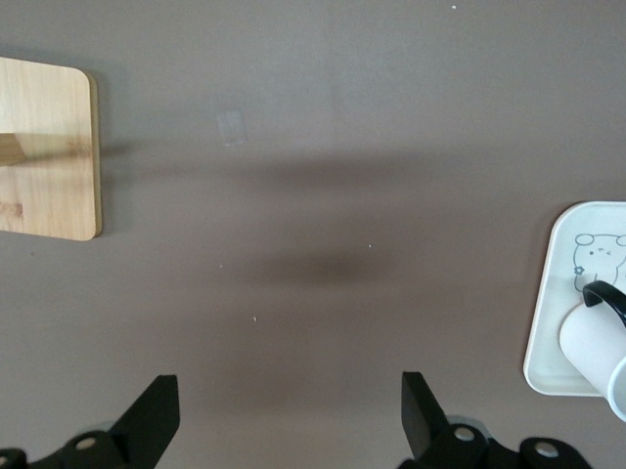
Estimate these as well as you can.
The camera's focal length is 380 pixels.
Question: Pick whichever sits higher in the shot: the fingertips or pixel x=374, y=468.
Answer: the fingertips

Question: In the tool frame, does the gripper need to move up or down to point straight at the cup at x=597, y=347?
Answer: down

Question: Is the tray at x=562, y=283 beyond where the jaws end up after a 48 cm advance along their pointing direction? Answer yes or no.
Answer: no

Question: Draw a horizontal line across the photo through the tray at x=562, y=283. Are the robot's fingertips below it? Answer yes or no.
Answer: yes

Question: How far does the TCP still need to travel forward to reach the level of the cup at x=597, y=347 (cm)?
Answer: about 18.2 cm

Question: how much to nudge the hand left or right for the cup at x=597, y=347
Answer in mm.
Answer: right by 271 mm

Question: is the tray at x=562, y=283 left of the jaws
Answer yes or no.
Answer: no

